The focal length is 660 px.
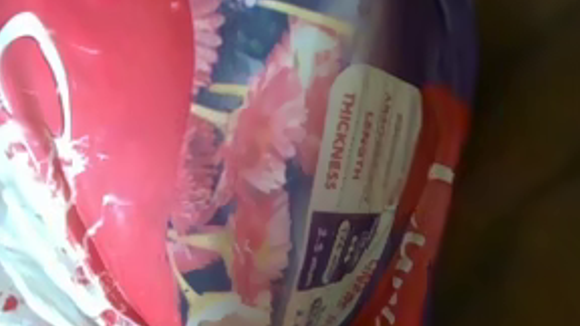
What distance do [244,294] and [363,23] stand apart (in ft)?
0.12

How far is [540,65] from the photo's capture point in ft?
0.36

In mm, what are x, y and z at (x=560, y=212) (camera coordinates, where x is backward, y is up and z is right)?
(-107, -8, 43)

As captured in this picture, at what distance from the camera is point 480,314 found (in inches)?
4.41

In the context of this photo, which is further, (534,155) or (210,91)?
(534,155)

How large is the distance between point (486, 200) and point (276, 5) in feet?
0.18

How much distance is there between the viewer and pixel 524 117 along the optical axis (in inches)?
4.34

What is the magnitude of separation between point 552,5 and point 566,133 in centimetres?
2.1

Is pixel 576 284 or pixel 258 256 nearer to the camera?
pixel 258 256

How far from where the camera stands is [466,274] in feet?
0.37

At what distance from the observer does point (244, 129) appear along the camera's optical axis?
79mm

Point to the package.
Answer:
[119, 121]

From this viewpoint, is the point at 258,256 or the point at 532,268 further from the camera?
the point at 532,268

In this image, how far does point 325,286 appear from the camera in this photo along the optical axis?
84 mm

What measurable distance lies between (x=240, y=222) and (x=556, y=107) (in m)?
0.06

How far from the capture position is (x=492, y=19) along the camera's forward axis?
0.11 meters

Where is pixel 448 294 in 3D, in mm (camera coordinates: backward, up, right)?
(-115, -23, 27)

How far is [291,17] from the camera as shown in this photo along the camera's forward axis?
0.260ft
